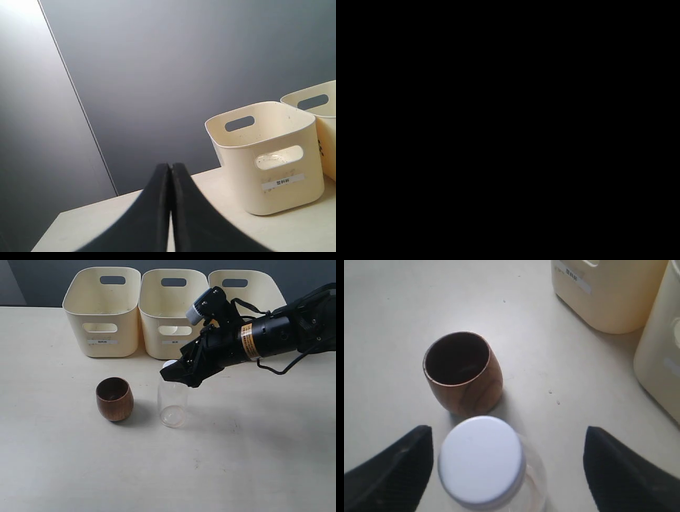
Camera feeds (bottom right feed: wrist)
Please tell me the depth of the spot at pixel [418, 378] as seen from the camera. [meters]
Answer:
~0.337 m
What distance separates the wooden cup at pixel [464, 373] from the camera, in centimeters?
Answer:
~29.4 cm
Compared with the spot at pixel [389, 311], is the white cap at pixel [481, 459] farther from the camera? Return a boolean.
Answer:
false
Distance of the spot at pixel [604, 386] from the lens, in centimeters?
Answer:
~30.2 cm
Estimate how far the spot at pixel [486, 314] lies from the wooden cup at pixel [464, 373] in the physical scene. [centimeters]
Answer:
~13.2 cm
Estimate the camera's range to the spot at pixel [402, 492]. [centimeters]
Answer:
~8.8 cm
